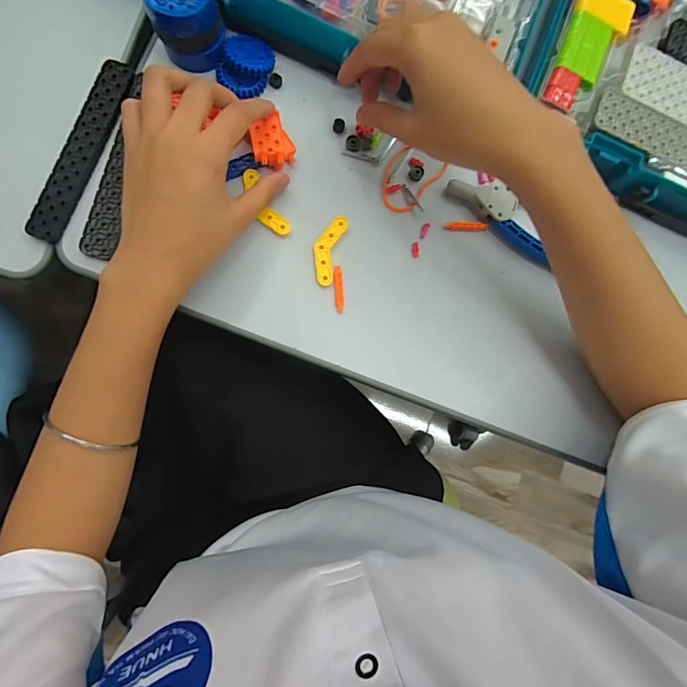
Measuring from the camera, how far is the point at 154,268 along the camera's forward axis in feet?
0.865

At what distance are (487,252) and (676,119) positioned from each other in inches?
7.52

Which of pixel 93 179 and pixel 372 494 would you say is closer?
pixel 93 179

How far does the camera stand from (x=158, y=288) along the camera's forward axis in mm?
266

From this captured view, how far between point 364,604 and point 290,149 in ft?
1.060

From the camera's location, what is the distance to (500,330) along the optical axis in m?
0.358

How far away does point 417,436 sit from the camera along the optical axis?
98.7cm

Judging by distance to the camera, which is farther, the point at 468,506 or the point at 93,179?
the point at 468,506

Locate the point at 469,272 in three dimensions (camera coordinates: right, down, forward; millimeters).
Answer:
(108, -61, 356)

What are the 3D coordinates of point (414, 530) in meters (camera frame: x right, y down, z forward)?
(0.050, 0.132, 0.294)

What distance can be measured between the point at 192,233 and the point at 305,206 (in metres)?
0.110

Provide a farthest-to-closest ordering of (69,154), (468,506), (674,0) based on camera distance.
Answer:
(468,506)
(674,0)
(69,154)

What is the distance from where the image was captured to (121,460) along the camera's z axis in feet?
1.010

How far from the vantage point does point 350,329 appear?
0.340 meters

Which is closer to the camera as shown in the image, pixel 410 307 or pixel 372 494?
pixel 410 307

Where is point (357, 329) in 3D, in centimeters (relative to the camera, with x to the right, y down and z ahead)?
(1.1, -1.1, 34.1)

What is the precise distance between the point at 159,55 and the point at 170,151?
0.468 ft

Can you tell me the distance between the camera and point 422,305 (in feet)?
1.149

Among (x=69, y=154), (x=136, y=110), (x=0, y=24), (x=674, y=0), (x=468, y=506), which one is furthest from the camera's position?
(x=468, y=506)

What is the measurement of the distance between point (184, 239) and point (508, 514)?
100.7cm

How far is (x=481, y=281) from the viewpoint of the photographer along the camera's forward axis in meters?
0.357

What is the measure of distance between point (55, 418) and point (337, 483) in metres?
0.258

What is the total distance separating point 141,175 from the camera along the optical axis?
266 millimetres
